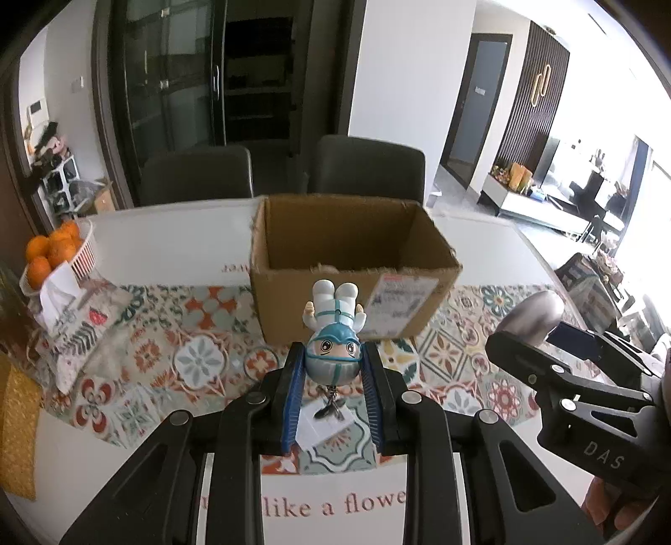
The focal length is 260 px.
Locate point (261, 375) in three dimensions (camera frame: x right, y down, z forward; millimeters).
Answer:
(-96, 122, 326)

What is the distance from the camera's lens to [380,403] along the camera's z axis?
0.249 feet

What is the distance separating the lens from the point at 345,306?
4.93 inches

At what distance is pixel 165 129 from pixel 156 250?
4.309 feet

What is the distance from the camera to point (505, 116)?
1765 mm

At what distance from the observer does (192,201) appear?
2.089ft

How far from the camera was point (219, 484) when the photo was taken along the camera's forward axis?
0.041 m

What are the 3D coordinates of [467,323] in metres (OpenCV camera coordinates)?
(0.243, 0.069, 0.417)

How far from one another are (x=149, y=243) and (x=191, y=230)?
0.110 meters

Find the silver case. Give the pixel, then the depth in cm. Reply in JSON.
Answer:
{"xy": [532, 314], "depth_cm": 11.2}

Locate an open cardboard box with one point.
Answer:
(352,267)

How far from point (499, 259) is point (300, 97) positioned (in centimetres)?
143.4

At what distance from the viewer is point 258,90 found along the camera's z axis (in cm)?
236.2

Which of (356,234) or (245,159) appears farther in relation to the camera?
(245,159)

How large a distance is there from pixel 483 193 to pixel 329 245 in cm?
275.9

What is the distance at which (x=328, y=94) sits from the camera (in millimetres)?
1226

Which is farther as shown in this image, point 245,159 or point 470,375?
point 245,159

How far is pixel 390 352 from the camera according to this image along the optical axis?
370mm

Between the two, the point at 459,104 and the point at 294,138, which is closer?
the point at 294,138

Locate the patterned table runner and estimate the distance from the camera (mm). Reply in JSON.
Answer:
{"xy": [197, 355], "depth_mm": 330}
